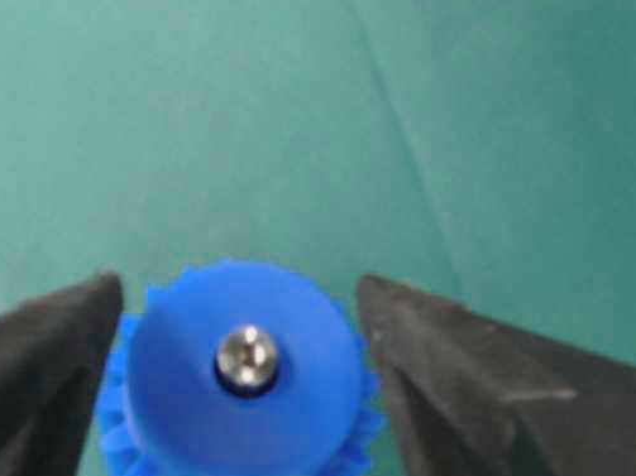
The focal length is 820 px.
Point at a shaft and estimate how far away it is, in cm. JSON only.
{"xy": [247, 354], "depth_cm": 16.3}
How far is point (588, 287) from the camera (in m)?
0.234
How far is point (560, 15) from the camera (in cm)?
28.1
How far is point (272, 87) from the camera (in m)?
0.257
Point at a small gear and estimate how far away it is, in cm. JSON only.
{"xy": [243, 392], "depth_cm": 16.2}
